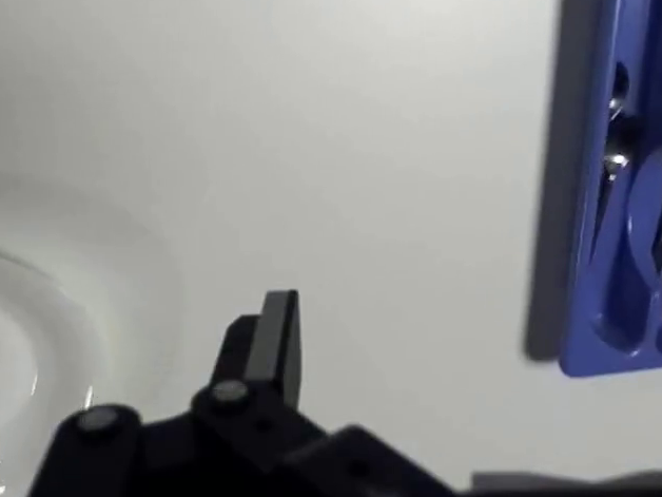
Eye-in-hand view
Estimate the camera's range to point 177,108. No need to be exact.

0.46 m

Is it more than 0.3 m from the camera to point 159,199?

Yep

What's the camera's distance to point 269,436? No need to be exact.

0.11 m

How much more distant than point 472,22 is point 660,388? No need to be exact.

0.17 m

